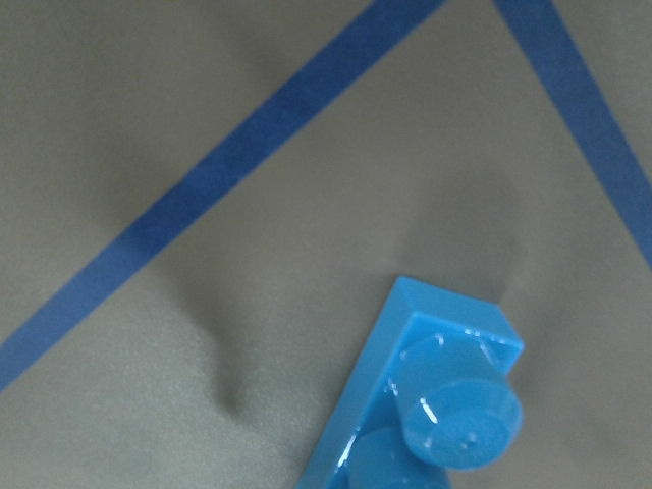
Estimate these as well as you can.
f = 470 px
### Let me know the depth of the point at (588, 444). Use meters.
0.172 m

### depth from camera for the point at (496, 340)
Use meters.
0.124 m

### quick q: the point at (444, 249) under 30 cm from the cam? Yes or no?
Yes

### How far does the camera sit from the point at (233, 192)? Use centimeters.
12.2 cm

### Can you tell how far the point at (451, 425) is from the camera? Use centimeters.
11.0 cm

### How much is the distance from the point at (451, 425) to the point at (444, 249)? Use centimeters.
4.7 cm

